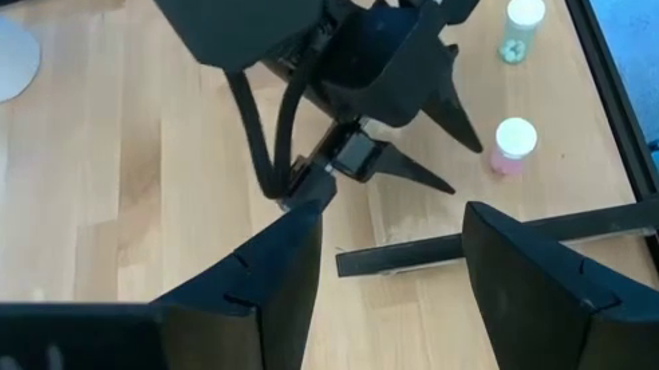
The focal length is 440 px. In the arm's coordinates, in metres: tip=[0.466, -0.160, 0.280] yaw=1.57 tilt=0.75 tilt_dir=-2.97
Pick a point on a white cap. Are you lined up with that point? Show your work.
White cap: at (516, 130)
Where the gripper would land if lowered vertically: (412, 271)
Error right in the picture: about 0.071 m
Error up in the picture: about 0.097 m
Picture right, in the arm's axes = (cos(yaw), sin(yaw)) = (cos(1.57), sin(1.57)) = (0.001, 1.000)
Picture up, in the arm's axes = (-sin(yaw), cos(yaw)) = (-1.000, 0.001)
Move = error right * picture right + error up * picture up = 0.071 * (0.001, 1.000) + 0.097 * (-1.000, 0.001) = (-0.097, 0.071) m
Target = tip + move = (0.466, -0.160) + (-0.097, 0.071) = (0.369, -0.089) m
Distance to move = sqrt((-0.097)^2 + 0.071^2) = 0.120 m
Lined up (within 0.02 m)? 0.120 >= 0.02, so no
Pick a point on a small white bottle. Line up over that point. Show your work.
Small white bottle: at (525, 10)
Where the gripper would land if lowered vertically: (412, 271)
Error right in the picture: about 0.089 m
Error up in the picture: about 0.188 m
Picture right, in the arm's axes = (cos(yaw), sin(yaw)) = (cos(1.57), sin(1.57)) = (0.001, 1.000)
Picture up, in the arm's axes = (-sin(yaw), cos(yaw)) = (-1.000, 0.001)
Move = error right * picture right + error up * picture up = 0.089 * (0.001, 1.000) + 0.188 * (-1.000, 0.001) = (-0.188, 0.089) m
Target = tip + move = (0.466, -0.160) + (-0.188, 0.089) = (0.278, -0.071) m
Distance to move = sqrt((-0.188)^2 + 0.089^2) = 0.208 m
Already lined up (within 0.02 m)? 0.208 >= 0.02, so no
